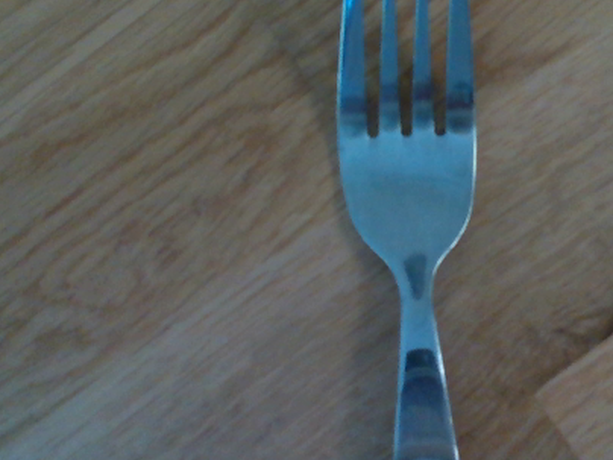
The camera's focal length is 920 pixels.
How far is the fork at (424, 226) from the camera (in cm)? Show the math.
Real size ≈ 2.1 cm
Edges: (355, 226), (466, 226)
Size in pixels = 466 - 355 = 111 px
Depth = focal length · real size / size in pixels = 920 · 2.1 / 111 = 17.4 cm
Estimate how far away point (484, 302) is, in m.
0.176
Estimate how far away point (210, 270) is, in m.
0.177
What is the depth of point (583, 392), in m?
0.173
